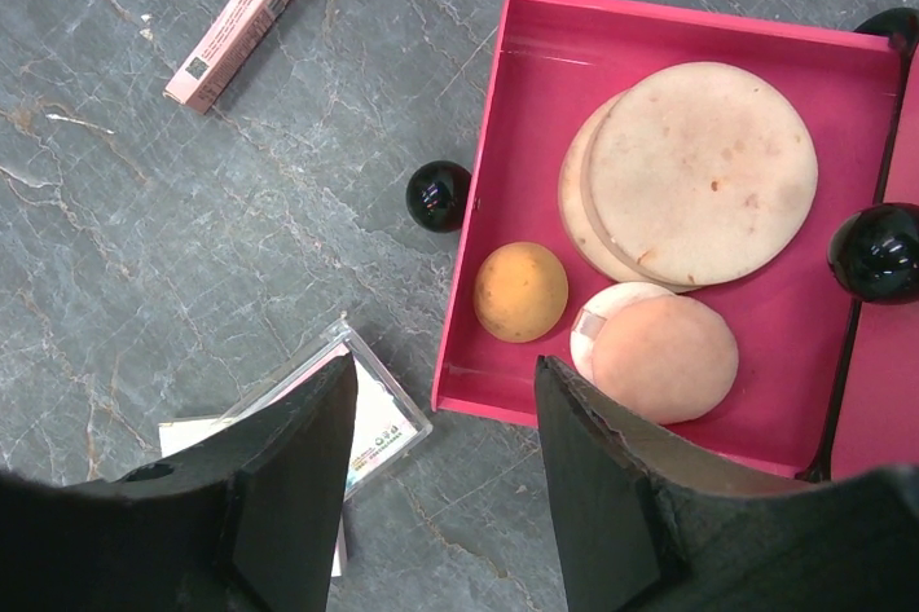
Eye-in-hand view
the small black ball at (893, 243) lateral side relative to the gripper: Right
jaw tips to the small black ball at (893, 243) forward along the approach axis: 32 mm
